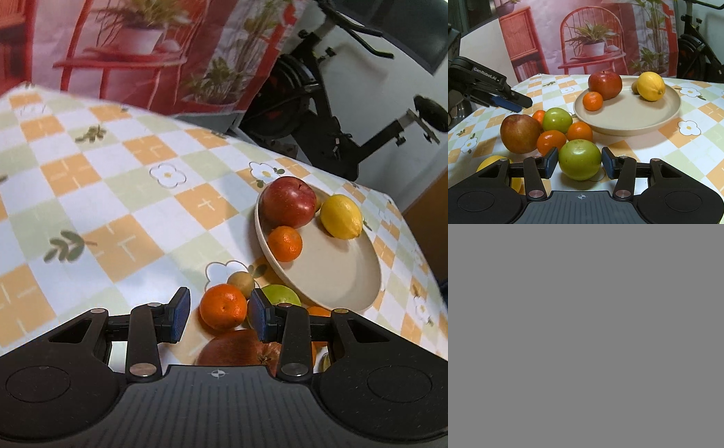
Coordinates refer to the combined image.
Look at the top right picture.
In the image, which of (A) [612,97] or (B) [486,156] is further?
(A) [612,97]

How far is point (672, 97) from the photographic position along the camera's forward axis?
0.24 m

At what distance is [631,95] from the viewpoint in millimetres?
307

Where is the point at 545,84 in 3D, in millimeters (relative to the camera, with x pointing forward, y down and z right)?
(509, -99, -147)

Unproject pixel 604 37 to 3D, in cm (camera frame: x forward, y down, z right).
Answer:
(86.5, -48.1, 12.3)

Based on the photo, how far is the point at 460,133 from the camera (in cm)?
32.0

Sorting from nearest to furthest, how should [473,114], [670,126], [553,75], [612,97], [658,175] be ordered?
[658,175], [670,126], [612,97], [473,114], [553,75]

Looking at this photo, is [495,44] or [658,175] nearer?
[658,175]

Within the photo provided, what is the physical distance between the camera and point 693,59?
0.91 m

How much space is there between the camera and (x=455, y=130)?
1.143 feet

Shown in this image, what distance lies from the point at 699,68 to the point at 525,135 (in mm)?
1284

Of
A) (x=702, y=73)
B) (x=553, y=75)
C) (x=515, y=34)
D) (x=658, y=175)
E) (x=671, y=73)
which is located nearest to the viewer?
(x=658, y=175)

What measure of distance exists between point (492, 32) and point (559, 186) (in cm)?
130.6

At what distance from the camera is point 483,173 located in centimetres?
6.3

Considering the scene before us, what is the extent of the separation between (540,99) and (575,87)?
107 millimetres

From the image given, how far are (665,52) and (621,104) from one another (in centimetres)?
101.1

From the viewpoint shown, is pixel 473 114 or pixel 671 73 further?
pixel 671 73

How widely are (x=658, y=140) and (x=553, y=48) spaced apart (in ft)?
2.72

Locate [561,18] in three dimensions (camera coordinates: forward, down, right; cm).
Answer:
(75.2, -56.1, -14.1)

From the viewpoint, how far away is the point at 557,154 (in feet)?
0.44

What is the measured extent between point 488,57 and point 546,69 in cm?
63.0

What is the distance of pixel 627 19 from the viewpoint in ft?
2.72

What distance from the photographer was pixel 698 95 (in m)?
0.27
